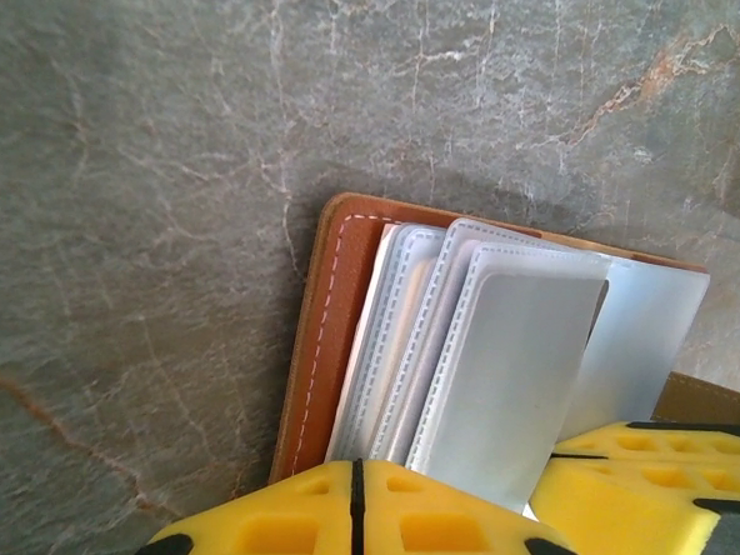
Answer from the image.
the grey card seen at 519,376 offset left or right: right 3.6 cm
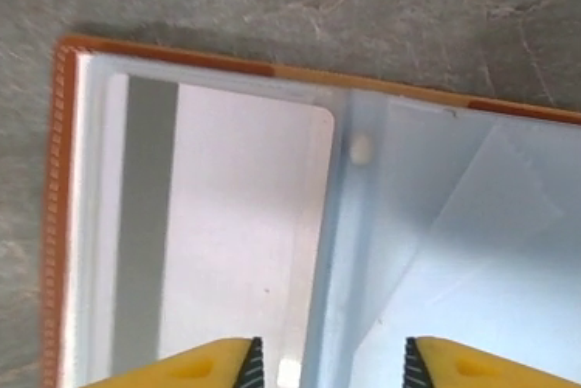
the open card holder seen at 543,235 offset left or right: right 4.0 cm
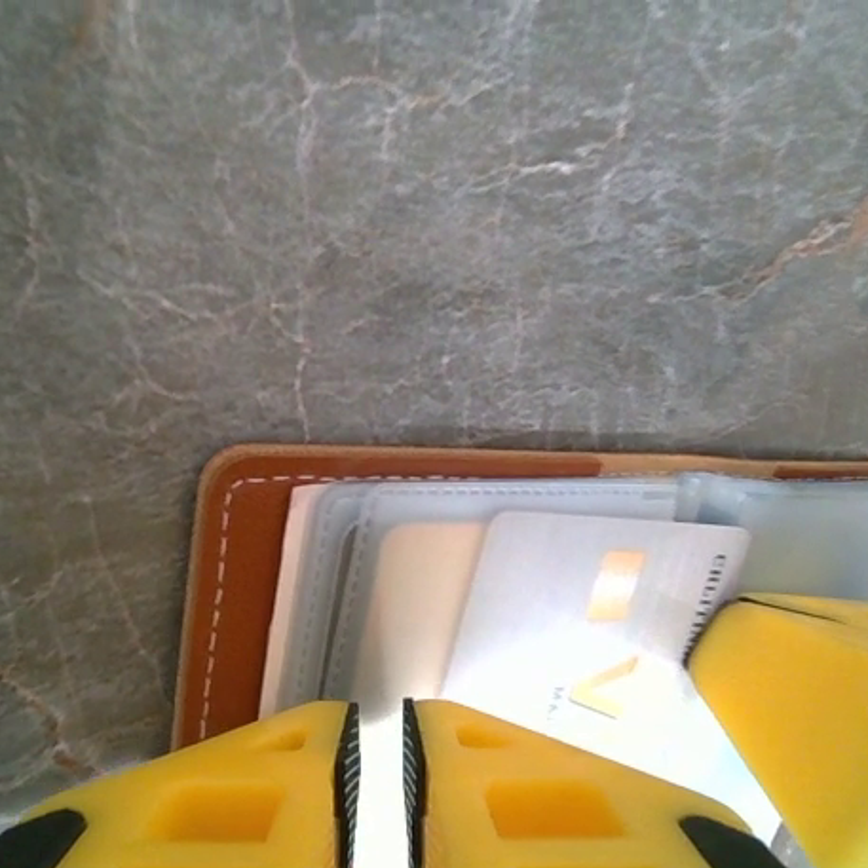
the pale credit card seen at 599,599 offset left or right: right 3.3 cm
